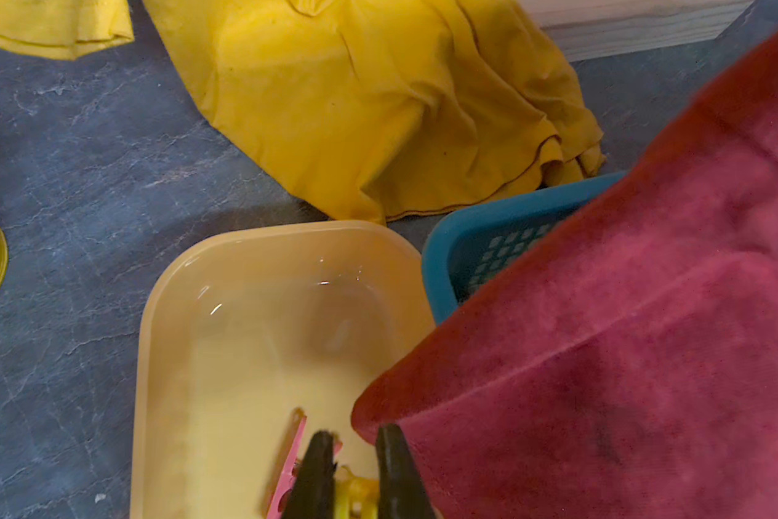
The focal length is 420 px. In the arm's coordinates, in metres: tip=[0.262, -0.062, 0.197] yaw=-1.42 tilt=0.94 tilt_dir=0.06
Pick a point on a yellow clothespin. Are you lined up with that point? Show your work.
Yellow clothespin: pixel (355, 515)
Where the gripper would land if lowered vertically: (320, 441)
Offset right in the picture ~ -0.002 m
Offset up in the picture ~ -0.011 m
Picture right, in the arm's axes = (cos(yaw), sin(yaw)) = (cos(-1.42), sin(-1.42)) = (0.150, -0.989)
Picture up, in the arm's axes = (-sin(yaw), cos(yaw)) = (0.989, 0.150)
Move = offset right * picture right + offset up * picture up = -0.002 * (0.150, -0.989) + (-0.011) * (0.989, 0.150) = (-0.011, 0.000) m
Target = tip + move = (0.262, -0.062) + (-0.011, 0.000) = (0.251, -0.062) m
Distance to move = sqrt((-0.011)**2 + 0.000**2) = 0.011 m
Lined up (within 0.02 m)? 0.011 < 0.02, so yes
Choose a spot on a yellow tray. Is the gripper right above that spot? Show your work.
Yellow tray: pixel (179, 359)
Where the gripper would land if lowered vertically: (320, 441)
Offset right in the picture ~ -0.087 m
Offset up in the picture ~ 0.041 m
Picture right, in the arm's axes = (cos(yaw), sin(yaw)) = (cos(-1.42), sin(-1.42)) = (0.150, -0.989)
Picture up, in the arm's axes = (-sin(yaw), cos(yaw)) = (0.989, 0.150)
Move = offset right * picture right + offset up * picture up = -0.087 * (0.150, -0.989) + 0.041 * (0.989, 0.150) = (0.027, 0.092) m
Target = tip + move = (0.262, -0.062) + (0.027, 0.092) = (0.289, 0.030) m
Distance to move = sqrt(0.027**2 + 0.092**2) = 0.096 m
Lined up (within 0.02 m)? 0.096 >= 0.02, so no
